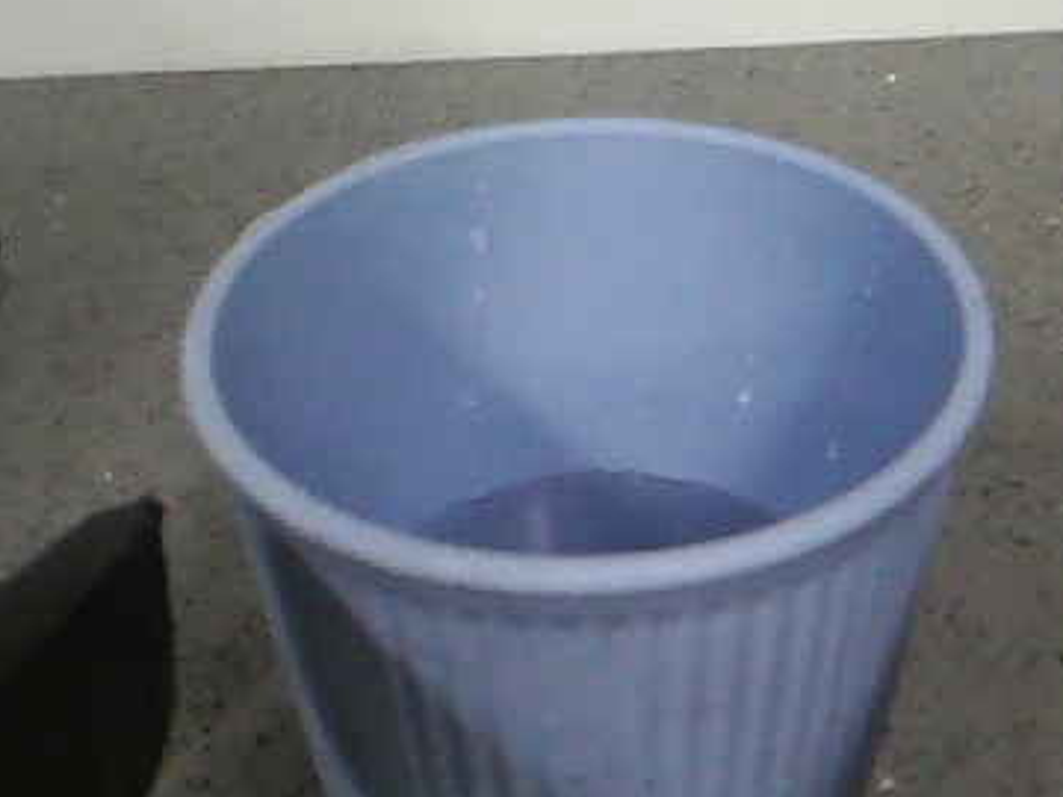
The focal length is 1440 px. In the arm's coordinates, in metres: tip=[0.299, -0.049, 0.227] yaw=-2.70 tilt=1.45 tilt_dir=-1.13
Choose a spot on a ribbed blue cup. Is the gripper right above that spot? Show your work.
Ribbed blue cup: at (594, 712)
Where the gripper would land: (655, 609)
Offset right in the picture ~ -0.006 m
Offset up in the picture ~ 0.005 m, ignoring height (the point only appears below the landing spot because of the viewpoint)
Picture right, in the arm's axes = (cos(yaw), sin(yaw)) = (cos(-2.70), sin(-2.70)) = (-0.904, -0.427)
Picture up, in the arm's axes = (-sin(yaw), cos(yaw)) = (0.427, -0.904)
Move = offset right * picture right + offset up * picture up = -0.006 * (-0.904, -0.427) + 0.005 * (0.427, -0.904) = (0.008, -0.002) m
New position = tip + move = (0.299, -0.049) + (0.008, -0.002) = (0.307, -0.051) m
Length of the move = sqrt(0.008**2 + (-0.002)**2) = 0.008 m
Lined up (within 0.02 m)? 0.008 < 0.02, so yes
